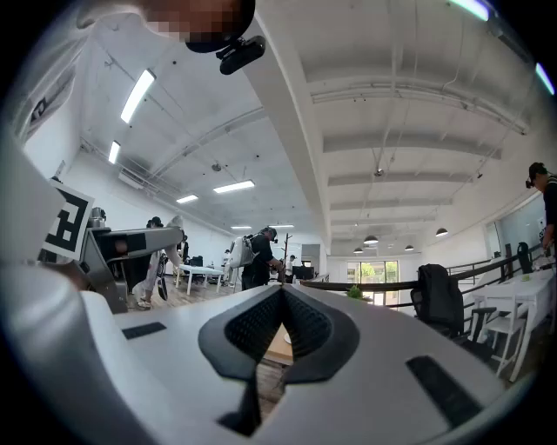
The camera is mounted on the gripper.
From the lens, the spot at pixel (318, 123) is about 207 centimeters away.
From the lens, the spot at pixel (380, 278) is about 516 centimeters away.
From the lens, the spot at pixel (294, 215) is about 638 centimeters away.
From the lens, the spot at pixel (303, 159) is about 121 centimeters away.
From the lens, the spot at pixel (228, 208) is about 627 centimeters away.
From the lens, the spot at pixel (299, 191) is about 446 centimeters away.
